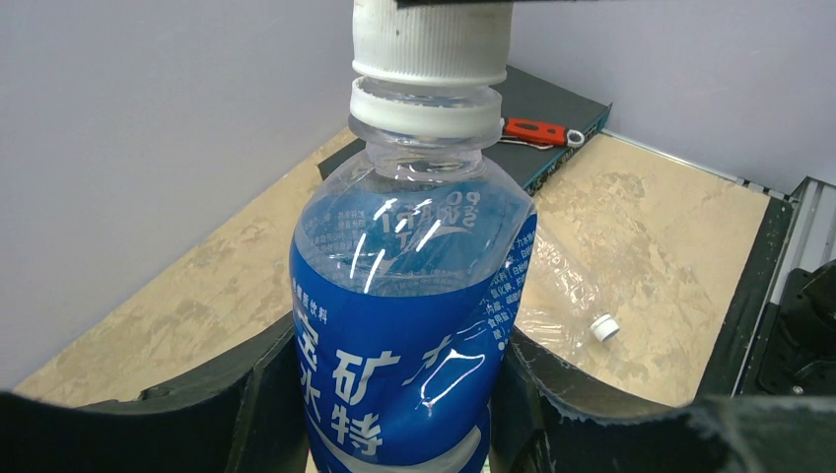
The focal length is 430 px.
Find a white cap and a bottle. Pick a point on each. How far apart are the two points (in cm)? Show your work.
White cap: pixel (440, 44), depth ≈ 7.5 cm
Bottle: pixel (413, 234), depth ≈ 8.3 cm
Difference in the image plane ≈ 3.4 cm
Depth difference = 8.3 - 7.5 = 0.8 cm
Distance = sqrt(difference in the image plane^2 + depth difference^2) = sqrt(3.4^2 + 0.8^2) = 3.5 cm
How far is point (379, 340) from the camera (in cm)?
8.2
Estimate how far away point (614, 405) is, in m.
0.06
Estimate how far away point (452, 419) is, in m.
0.09
